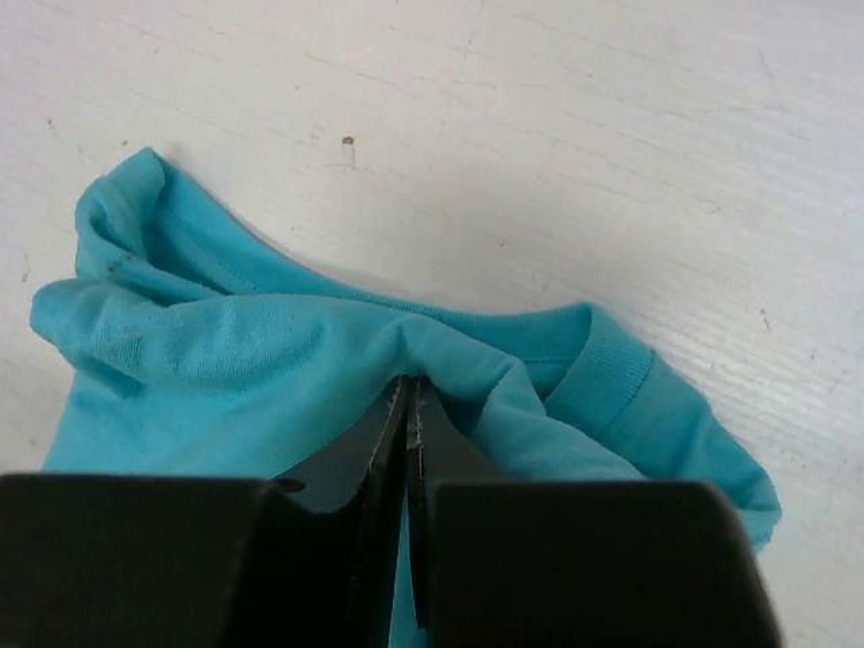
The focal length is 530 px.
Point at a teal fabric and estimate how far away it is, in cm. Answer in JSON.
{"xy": [223, 358], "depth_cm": 15.3}
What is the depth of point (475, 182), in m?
0.155
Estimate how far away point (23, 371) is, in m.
0.203
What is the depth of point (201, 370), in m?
0.155
